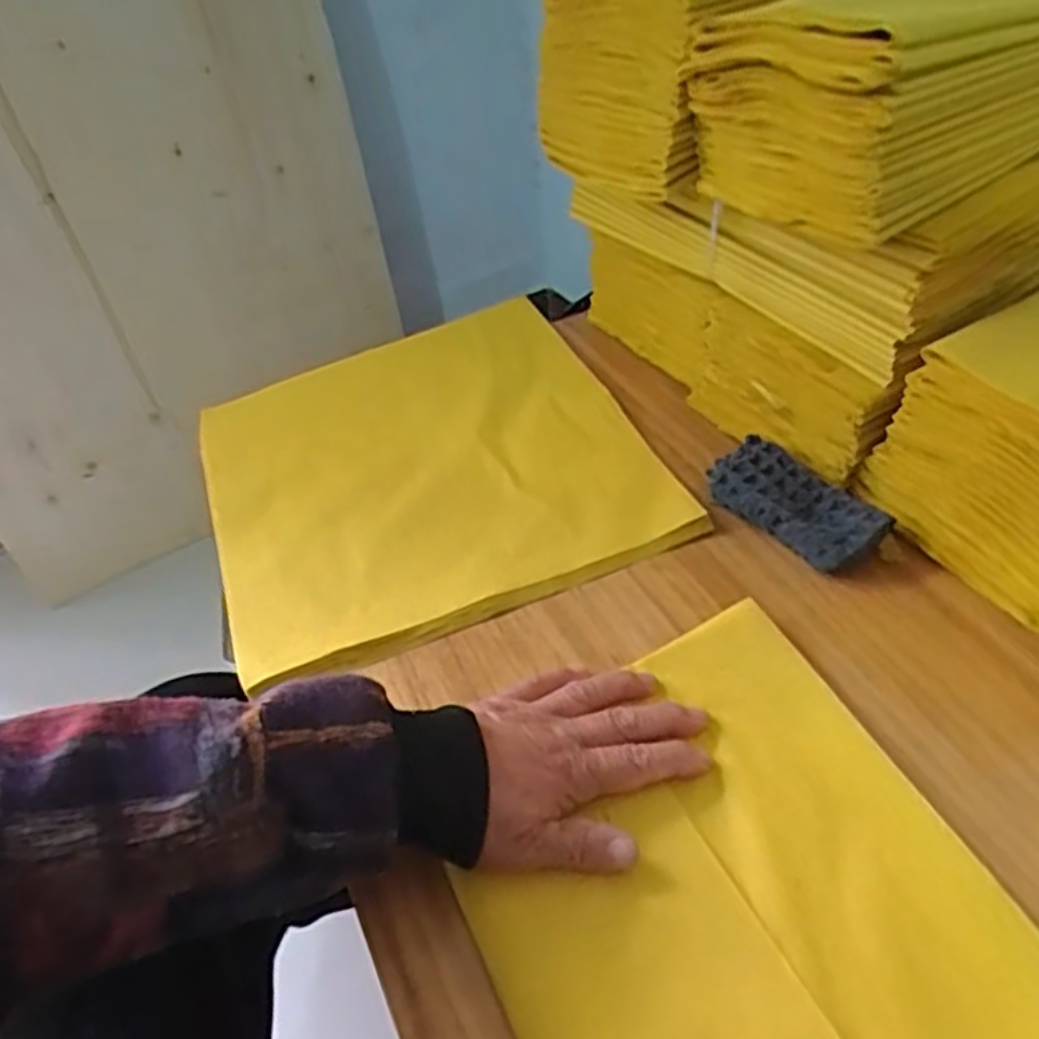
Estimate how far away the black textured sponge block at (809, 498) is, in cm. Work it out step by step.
Edges: (718, 459), (867, 553)
Actual size ~ 11.2 cm
Apparent size = sqrt((867 - 718)**2 + (553 - 459)**2) = 176 px
Focal length ~ 820 px
Depth = focal length * actual size / apparent size = 820 * 11.2 / 176 = 52.2 cm
